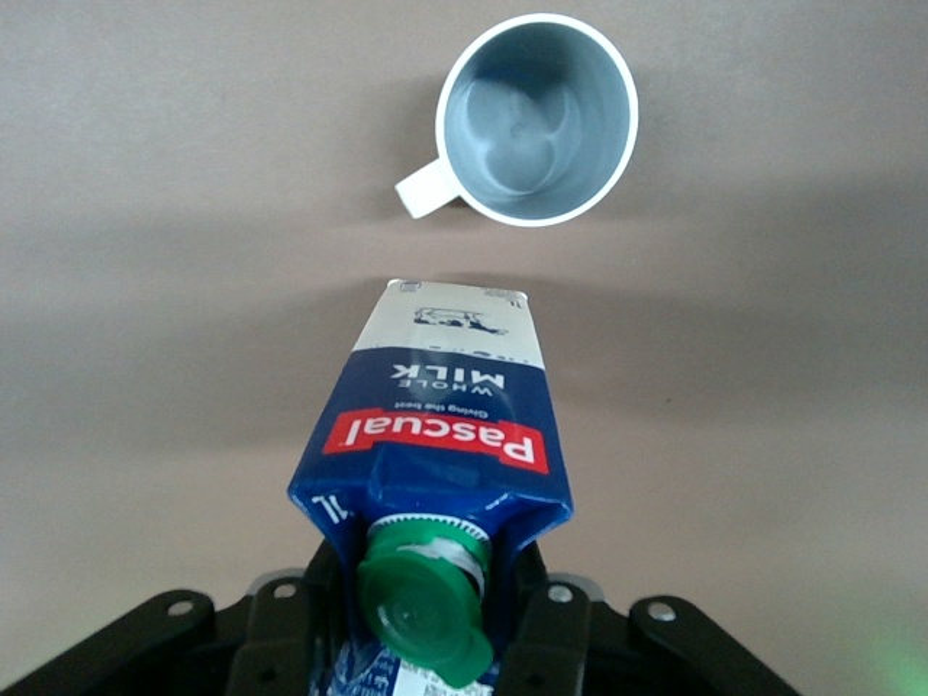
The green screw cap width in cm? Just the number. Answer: 2.9
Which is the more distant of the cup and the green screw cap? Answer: cup
